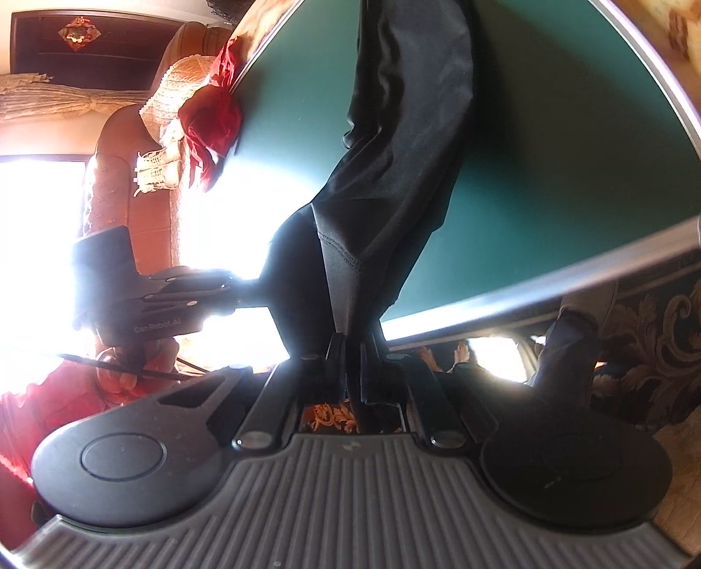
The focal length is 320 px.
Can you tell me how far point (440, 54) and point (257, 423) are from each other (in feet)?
0.986

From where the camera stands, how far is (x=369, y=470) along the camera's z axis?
0.050m

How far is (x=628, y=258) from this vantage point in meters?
0.165

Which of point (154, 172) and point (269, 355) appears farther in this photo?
point (154, 172)

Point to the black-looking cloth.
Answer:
(403, 145)

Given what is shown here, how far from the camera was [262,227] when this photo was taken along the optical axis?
514 mm

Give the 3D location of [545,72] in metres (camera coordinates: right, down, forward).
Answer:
(0.153, -0.158, 0.192)

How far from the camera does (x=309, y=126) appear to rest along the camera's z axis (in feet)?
1.353

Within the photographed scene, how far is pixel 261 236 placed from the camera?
20.40 inches

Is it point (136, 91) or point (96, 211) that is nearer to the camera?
point (96, 211)

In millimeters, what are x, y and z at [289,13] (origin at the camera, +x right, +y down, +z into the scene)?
(-119, -477, 460)

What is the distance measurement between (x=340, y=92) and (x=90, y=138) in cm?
265.3

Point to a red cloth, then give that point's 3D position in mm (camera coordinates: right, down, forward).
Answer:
(215, 117), at (-291, -320, 590)

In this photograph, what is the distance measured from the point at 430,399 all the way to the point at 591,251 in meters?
0.195

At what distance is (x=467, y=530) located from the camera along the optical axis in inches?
1.39

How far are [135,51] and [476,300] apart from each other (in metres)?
3.295

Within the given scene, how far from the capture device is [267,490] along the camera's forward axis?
1.72 inches

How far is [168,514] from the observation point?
3.4cm

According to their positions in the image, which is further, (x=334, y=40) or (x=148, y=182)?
(x=148, y=182)
